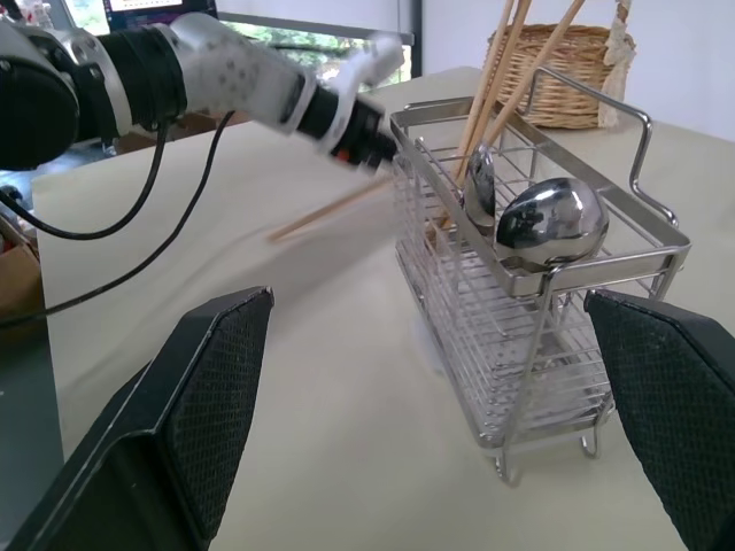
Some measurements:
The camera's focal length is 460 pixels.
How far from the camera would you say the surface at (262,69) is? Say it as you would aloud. Three hundred twenty-seven millimetres.
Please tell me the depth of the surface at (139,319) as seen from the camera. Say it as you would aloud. Three hundred seventy millimetres.
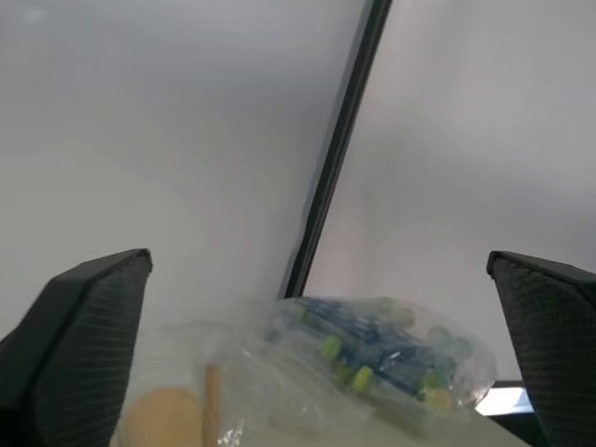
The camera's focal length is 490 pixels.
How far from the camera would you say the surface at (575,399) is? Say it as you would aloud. Seventy-six millimetres.
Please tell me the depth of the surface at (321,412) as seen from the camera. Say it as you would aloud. Five hundred eleven millimetres.
